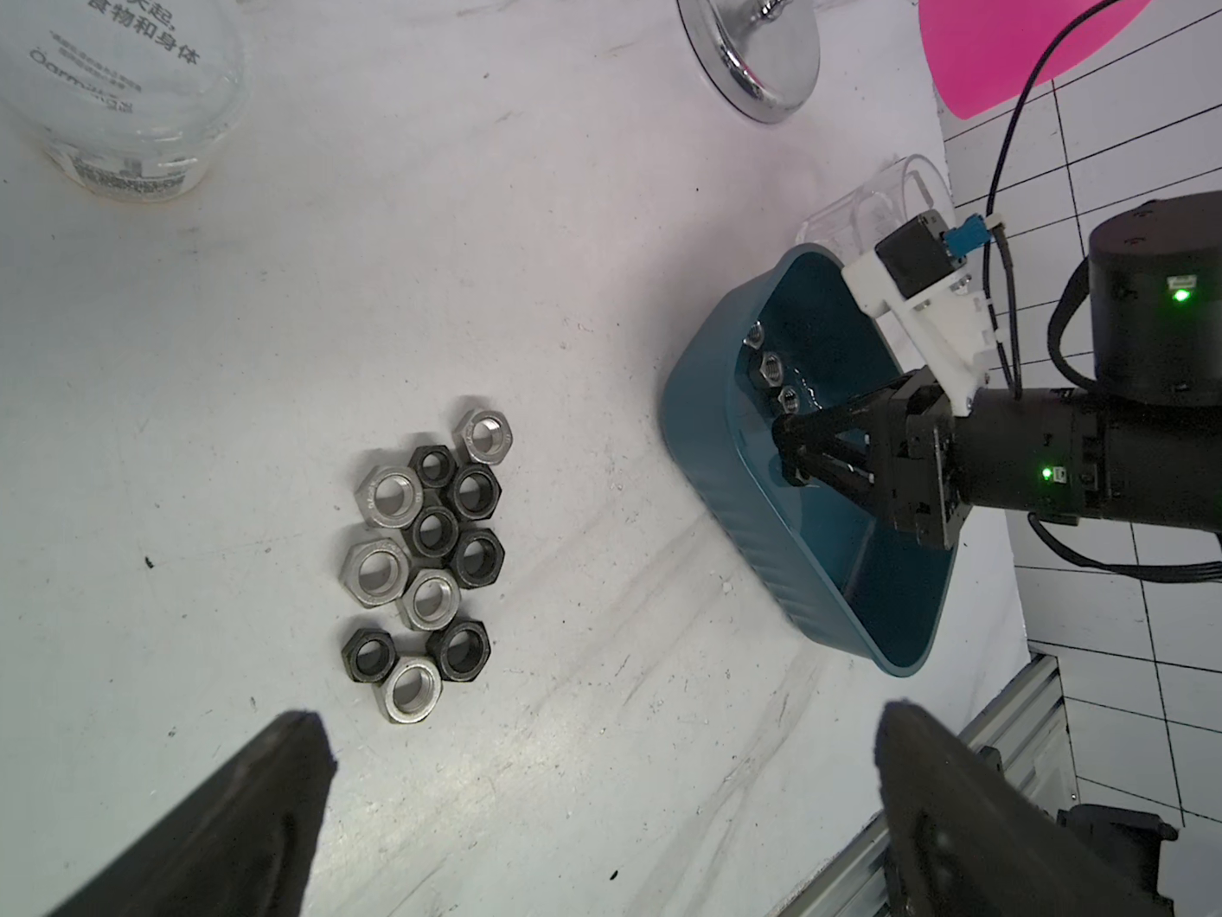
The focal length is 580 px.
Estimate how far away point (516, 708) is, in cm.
27.3
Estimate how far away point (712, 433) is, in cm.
30.0
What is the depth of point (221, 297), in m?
0.221
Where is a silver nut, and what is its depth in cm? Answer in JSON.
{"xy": [392, 508], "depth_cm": 24.7}
